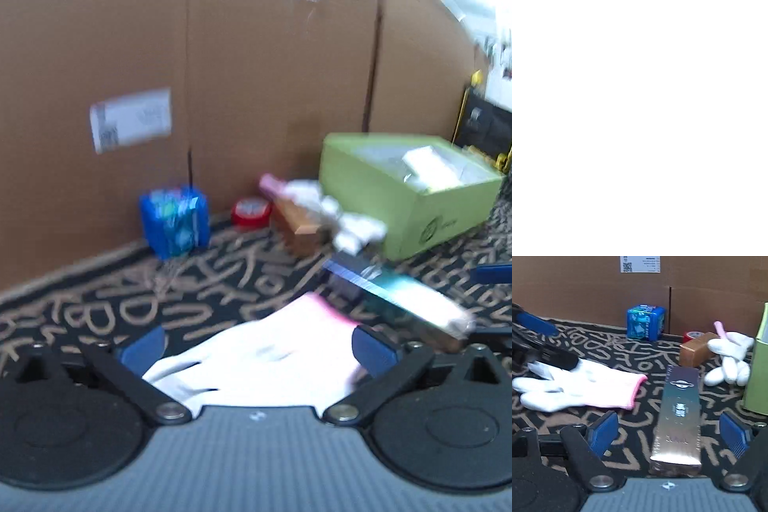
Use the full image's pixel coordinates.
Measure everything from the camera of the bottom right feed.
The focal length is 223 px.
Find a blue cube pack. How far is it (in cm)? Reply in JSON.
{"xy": [645, 322], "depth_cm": 39.0}
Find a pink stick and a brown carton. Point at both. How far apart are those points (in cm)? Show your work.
Pink stick: at (722, 331), depth ~ 37.2 cm
Brown carton: at (697, 350), depth ~ 30.9 cm
Difference across the image ~ 6.0 cm
Depth difference = 37.2 - 30.9 = 6.3 cm
Straight-line distance = sqrt(difference across the image**2 + depth difference**2) = sqrt(6.0**2 + 6.3**2) = 8.7 cm
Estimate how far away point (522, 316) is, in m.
0.228
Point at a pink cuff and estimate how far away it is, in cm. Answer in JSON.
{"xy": [634, 389], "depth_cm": 25.8}
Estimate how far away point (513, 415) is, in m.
0.201
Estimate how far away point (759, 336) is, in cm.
21.6
